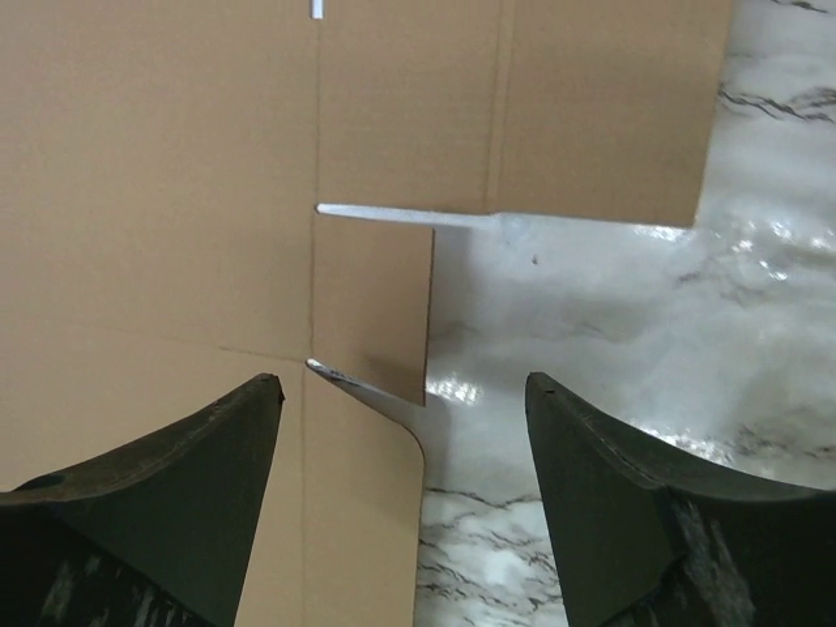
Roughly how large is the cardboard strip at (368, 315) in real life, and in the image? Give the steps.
True size ≈ 5.9 cm
Endpoints: (365, 381), (374, 222)
Size in pixels = √((374 - 365)² + (381 - 222)²) = 159 px
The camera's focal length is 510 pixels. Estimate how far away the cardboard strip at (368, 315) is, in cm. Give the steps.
Depth = focal length × true size / size in pixels = 510 × 5.9 / 159 = 18.9 cm
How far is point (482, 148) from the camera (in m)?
0.16
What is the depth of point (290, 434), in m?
0.21
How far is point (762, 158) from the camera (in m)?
0.14
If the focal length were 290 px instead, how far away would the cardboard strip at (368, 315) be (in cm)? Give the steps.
Depth = focal length × true size / size in pixels = 290 × 5.9 / 159 = 10.8 cm
